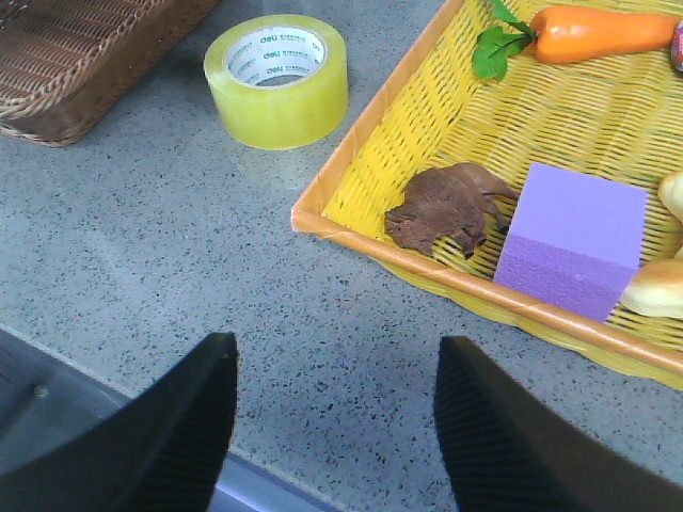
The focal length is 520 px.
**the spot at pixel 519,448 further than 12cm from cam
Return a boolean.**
false

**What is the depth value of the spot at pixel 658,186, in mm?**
around 363mm

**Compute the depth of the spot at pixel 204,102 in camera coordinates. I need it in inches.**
around 17.7in

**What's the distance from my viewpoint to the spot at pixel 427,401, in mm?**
around 292mm

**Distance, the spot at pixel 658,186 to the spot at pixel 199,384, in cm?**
around 37.2cm

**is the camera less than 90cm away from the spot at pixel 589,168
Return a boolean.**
true

